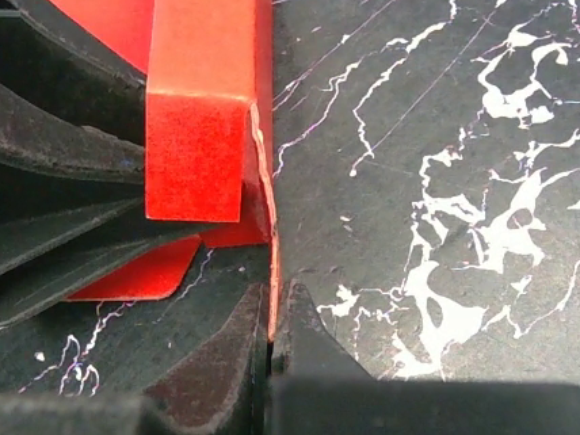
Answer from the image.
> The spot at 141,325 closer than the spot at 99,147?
no
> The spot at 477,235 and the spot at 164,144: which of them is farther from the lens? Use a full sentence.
Between the spot at 477,235 and the spot at 164,144, the one lying at greater depth is the spot at 477,235.
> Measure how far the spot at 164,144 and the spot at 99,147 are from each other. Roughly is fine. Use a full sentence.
The distance from the spot at 164,144 to the spot at 99,147 is 0.02 meters.
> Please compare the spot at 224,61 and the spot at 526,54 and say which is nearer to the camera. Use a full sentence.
Comparing how far the spot at 224,61 and the spot at 526,54 are from the camera, the nearer is the spot at 224,61.
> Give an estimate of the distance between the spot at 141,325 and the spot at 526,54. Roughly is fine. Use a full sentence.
Measured point to point, the spot at 141,325 and the spot at 526,54 are 0.17 meters apart.
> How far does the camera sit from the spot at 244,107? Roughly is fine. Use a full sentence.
The camera sees the spot at 244,107 at a depth of 0.12 meters.
